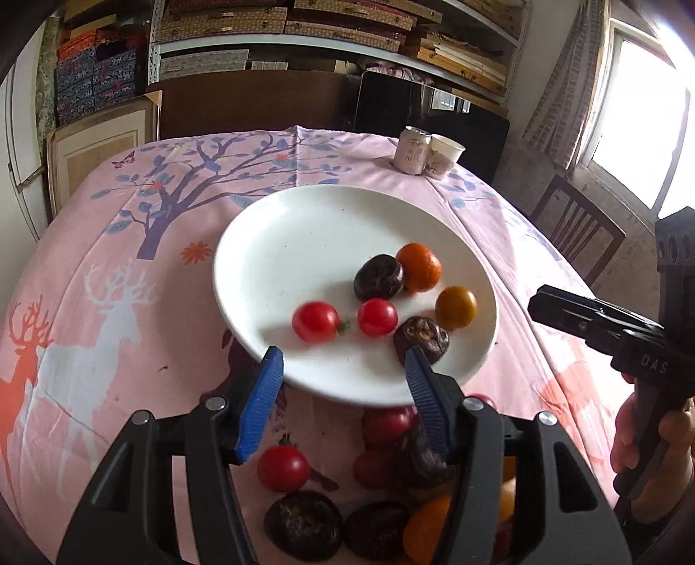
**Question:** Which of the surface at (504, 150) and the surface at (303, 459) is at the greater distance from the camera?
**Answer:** The surface at (504, 150)

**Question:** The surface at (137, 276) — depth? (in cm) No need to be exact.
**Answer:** Around 20cm

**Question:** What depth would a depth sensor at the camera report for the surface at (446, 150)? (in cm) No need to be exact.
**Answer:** Around 45cm

